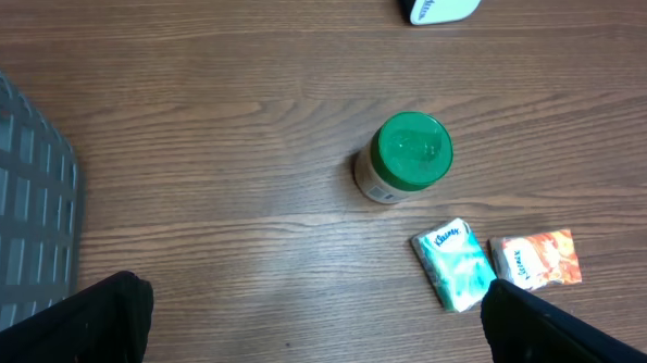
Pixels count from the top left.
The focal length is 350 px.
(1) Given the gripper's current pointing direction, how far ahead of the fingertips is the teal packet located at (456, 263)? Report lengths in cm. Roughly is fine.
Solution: The remaining forward travel before the fingers are even with the teal packet located at (456, 263) is 18 cm.
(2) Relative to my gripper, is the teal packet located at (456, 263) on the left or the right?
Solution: Relative to the end effector, the teal packet located at (456, 263) falls on the right.
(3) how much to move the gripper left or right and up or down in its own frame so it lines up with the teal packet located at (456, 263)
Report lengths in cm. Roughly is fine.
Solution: In the end effector's frame, pointing the fingers straight at the teal packet located at (456, 263) calls for a shift of 13 cm to the right and 15 cm down.
